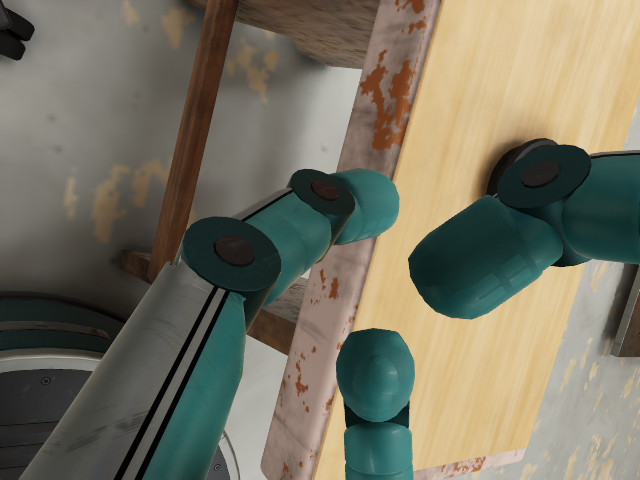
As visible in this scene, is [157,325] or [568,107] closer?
[157,325]

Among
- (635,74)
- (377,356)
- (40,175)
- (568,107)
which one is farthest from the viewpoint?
(40,175)

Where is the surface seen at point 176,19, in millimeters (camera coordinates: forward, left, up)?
(694, 200, 307)

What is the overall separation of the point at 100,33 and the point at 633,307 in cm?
171.0

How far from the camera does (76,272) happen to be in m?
0.70

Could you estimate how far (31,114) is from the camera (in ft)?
2.05

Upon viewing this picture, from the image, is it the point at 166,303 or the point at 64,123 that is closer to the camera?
the point at 166,303

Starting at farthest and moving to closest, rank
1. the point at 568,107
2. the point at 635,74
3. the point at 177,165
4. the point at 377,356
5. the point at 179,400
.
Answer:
the point at 177,165
the point at 635,74
the point at 568,107
the point at 377,356
the point at 179,400

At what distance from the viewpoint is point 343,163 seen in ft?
1.10

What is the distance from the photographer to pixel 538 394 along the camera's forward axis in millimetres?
471

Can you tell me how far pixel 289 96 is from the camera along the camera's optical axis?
822 mm

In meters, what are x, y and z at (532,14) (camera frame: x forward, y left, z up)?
(0.339, -0.145, 0.153)

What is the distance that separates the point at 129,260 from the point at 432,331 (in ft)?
1.61

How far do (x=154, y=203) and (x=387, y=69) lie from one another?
1.686 feet

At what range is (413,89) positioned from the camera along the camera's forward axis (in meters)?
0.30

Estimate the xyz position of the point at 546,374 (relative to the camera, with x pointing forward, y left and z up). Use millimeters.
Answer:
(471, -214, -127)

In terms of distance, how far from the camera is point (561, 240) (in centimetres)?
9.1

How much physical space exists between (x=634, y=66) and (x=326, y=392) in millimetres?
381

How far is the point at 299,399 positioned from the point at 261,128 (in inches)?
21.89

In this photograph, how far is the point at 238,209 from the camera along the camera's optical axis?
81.7 cm

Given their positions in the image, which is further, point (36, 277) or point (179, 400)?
point (36, 277)

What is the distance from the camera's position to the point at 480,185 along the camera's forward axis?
35.0 centimetres

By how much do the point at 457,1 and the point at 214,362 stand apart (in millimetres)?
294
